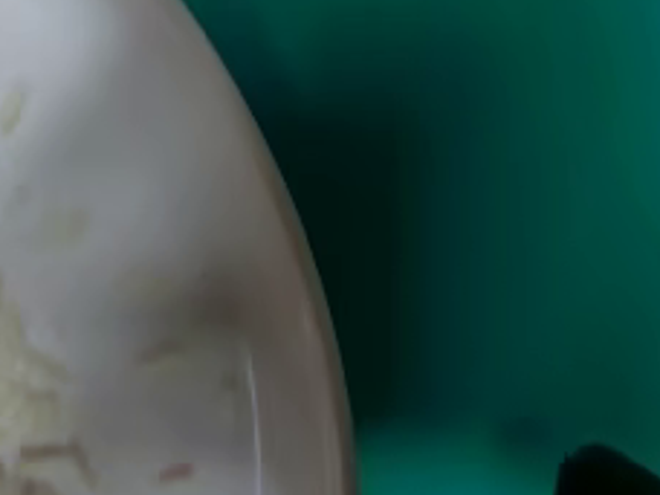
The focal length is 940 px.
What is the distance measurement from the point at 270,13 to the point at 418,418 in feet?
0.172

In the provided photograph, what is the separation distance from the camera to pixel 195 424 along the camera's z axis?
0.116 m

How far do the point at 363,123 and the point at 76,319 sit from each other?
0.137 feet

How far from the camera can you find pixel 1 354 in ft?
0.368

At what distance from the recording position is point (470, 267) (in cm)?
11.6

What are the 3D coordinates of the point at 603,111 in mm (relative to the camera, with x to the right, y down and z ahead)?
(31, -16, 112)

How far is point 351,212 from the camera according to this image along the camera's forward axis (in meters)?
0.115

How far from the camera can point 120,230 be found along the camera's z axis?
11.0cm

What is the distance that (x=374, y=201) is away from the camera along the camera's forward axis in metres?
0.115

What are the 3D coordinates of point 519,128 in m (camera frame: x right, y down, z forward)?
(0.022, -0.014, 0.113)

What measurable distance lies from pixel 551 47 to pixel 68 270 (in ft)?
0.205

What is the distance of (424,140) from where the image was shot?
0.371ft

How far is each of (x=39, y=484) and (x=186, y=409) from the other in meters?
0.021

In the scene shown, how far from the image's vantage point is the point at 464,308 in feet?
0.384

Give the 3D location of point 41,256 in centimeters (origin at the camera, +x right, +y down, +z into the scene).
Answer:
(-3.5, 0.1, 11.0)

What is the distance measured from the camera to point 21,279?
11.0 cm

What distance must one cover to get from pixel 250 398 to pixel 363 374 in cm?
1.4

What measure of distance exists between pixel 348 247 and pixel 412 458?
27 millimetres
